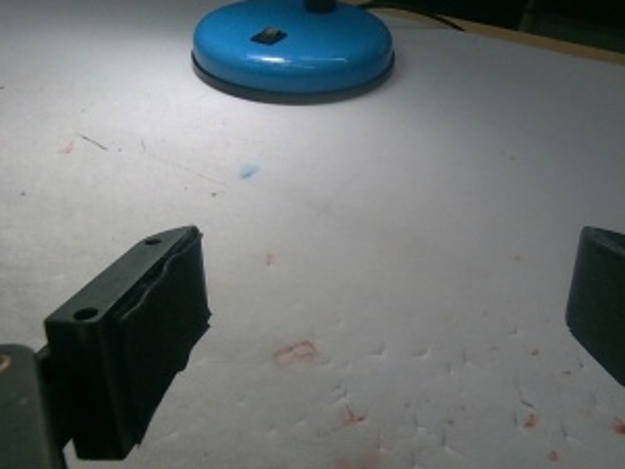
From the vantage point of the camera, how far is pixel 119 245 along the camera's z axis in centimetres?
18.7

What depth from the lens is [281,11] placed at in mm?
330

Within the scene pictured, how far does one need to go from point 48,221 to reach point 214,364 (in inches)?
4.18

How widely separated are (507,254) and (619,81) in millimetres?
230

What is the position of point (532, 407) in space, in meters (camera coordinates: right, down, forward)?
(0.068, 0.053, 0.133)

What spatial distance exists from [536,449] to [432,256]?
0.263ft

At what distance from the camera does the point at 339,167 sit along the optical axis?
0.230 m

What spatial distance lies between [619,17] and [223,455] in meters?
1.764

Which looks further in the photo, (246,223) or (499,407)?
(246,223)

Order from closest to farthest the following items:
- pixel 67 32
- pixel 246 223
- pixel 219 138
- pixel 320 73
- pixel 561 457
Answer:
1. pixel 561 457
2. pixel 246 223
3. pixel 219 138
4. pixel 320 73
5. pixel 67 32

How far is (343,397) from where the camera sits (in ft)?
0.450

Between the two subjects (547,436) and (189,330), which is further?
(547,436)

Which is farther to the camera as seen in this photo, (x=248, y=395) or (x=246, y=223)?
(x=246, y=223)

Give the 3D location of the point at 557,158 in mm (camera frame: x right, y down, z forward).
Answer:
(135, -42, 238)

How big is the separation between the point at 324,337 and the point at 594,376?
90 mm

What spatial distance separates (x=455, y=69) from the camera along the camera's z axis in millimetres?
323

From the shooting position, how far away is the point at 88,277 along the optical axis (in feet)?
0.573

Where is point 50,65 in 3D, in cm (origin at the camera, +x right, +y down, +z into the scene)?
(-17.5, -11.4, 31.7)

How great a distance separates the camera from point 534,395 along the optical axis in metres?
0.136

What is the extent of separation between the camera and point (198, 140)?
0.248m

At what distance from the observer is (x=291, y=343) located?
0.152 meters

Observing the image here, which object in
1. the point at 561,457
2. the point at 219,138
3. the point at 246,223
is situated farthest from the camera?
the point at 219,138
